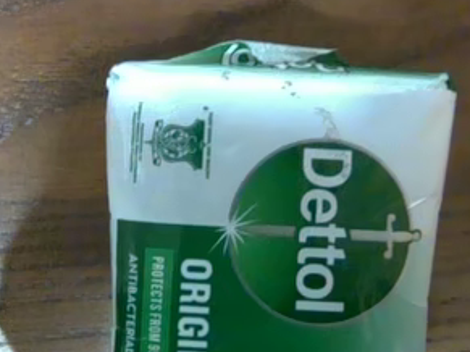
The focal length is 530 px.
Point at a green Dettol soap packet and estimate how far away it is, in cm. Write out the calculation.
Pixel: (278, 254)
Endpoints: (111, 249), (431, 261)
Size in the image = √((431 - 111)² + (261 - 249)²) = 320 px
Physical size ≈ 4.9 cm
Depth = focal length × physical size / size in the image = 530 × 4.9 / 320 = 8.1 cm
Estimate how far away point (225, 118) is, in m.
0.077
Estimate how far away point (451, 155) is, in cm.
10.6
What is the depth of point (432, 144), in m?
0.079
